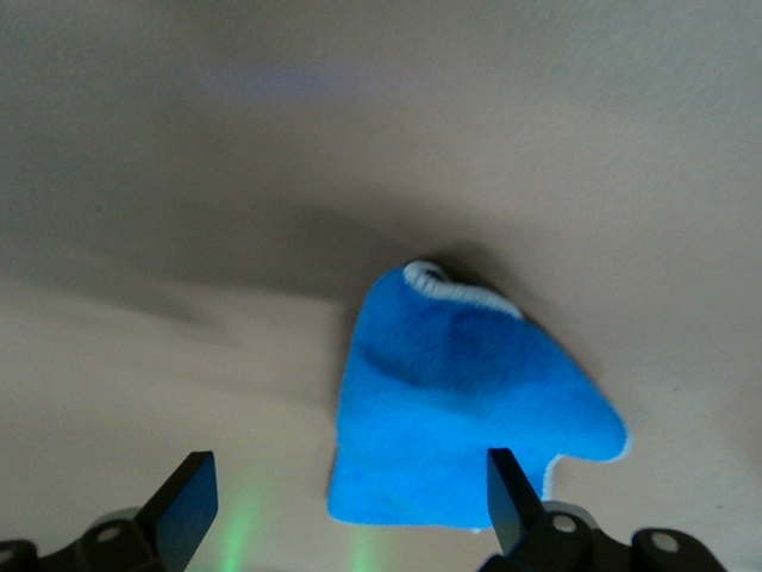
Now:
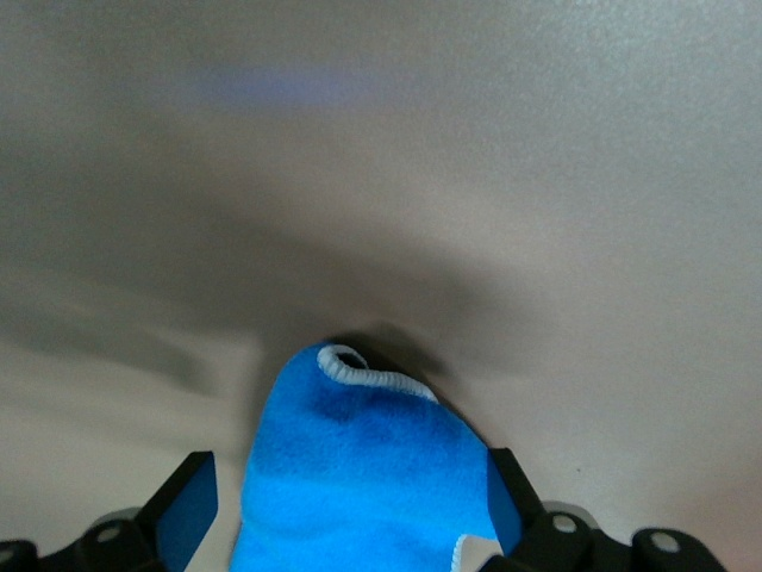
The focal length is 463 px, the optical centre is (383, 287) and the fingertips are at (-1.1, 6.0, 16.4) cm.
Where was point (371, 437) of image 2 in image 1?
[460, 352]
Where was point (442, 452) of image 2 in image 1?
[532, 367]
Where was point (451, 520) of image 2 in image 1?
[544, 438]
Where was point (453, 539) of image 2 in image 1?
[545, 460]
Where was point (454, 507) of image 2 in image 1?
[546, 423]
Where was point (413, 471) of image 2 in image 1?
[504, 386]
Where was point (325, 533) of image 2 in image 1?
[418, 455]
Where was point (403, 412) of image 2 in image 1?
[490, 328]
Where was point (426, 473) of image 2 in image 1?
[518, 388]
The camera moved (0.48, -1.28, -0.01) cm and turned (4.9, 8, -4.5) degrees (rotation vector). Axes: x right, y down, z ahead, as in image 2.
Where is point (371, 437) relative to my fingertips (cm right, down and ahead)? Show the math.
Same point in image 1: (460, 352)
Lens distortion: small
Corrected for the turn = (460, 352) rotated by (-4.9, -8, 4.5) degrees = (389, 395)
Parallax in y = 395 − 437 = -42 px
Pixels from centre = 395 − 287 = 108 px
Depth = (focal length × move down − pixels from centre × move ahead) / parallax = (463 × (-1.28) − 108 × (-0.01)) / (-42) = (-592.64 − (-1.08)) / (-42) = -591.56 / (-42) = 14.1 cm
Right of the camera = (x − centre x) × depth / focal length = (371 − 383) × 14.1 / 463 = -0.4 cm
Down from the camera = (y − centre y) × depth / focal length = (437 − 287) × 14.1 / 463 = 4.6 cm
From the fingertips = (right, down, depth) − fingertips = (-0.4, 4.6, 14.1) − (-1.1, 6.0, 16.4) = (0.7, -1.4, -2.3) cm
Is that point where the fingertips would close? maybe
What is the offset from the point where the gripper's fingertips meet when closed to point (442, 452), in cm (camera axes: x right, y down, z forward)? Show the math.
Same point in image 1: (532, 367)
Lens distortion: small
Corrected for the turn = (532, 367) rotated by (-4.9, -8, 4.5) degrees = (457, 414)
Parallax in y = 414 − 452 = -38 px
Pixels from centre = 414 − 287 = 127 px
Depth = (focal length × move down − pixels from centre × move ahead) / parallax = (463 × (-1.28) − 127 × (-0.01)) / (-38) = (-592.64 − (-1.27)) / (-38) = -591.37 / (-38) = 15.6 cm
Right of the camera = (x − centre x) × depth / focal length = (442 − 383) × 15.6 / 463 = 2.0 cm
Down from the camera = (y − centre y) × depth / focal length = (452 − 287) × 15.6 / 463 = 5.6 cm
From the fingertips = (right, down, depth) − fingertips = (2.0, 5.6, 15.6) − (-1.1, 6.0, 16.4) = (3.1, -0.4, -0.8) cm
Is that point where the fingertips would close? maybe
